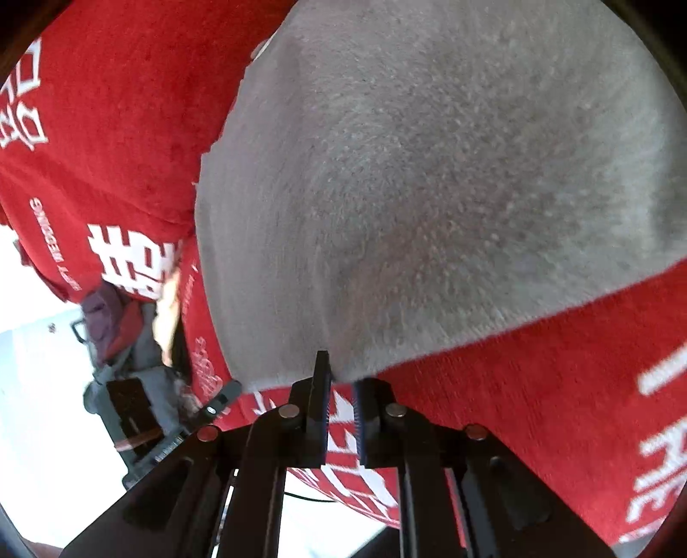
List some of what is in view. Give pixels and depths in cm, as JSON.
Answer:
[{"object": "garment", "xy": [429, 171], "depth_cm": 8.2}]

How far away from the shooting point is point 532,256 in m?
0.062

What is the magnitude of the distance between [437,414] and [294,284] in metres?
0.100

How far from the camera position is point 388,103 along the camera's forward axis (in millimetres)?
87

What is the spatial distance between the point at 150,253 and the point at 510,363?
658mm

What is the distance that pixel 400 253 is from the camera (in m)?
0.094

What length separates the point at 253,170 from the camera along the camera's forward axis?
16.9cm

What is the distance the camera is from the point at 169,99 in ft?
0.619

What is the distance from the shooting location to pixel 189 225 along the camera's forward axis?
47.0 cm

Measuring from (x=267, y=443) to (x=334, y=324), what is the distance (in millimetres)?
70

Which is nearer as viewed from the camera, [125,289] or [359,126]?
[359,126]

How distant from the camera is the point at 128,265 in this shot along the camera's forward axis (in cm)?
51.5

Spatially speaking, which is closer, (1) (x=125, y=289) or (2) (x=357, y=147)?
(2) (x=357, y=147)

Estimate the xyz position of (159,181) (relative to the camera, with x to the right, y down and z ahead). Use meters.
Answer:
(-0.271, -0.167, 0.309)

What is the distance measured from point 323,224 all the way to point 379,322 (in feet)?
0.175

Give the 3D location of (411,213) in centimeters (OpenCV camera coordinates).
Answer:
(2.6, -2.8, 8.9)

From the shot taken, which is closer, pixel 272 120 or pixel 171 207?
pixel 272 120

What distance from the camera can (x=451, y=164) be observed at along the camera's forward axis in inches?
2.97
